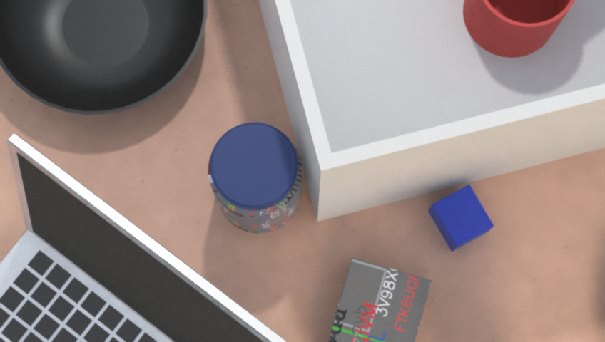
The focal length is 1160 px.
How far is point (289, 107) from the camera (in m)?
0.975
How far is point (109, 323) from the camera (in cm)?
96.6
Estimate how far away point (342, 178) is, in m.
0.828
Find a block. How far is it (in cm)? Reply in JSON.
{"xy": [460, 217], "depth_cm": 96.2}
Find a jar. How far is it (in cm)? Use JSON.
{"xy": [256, 177], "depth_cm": 88.3}
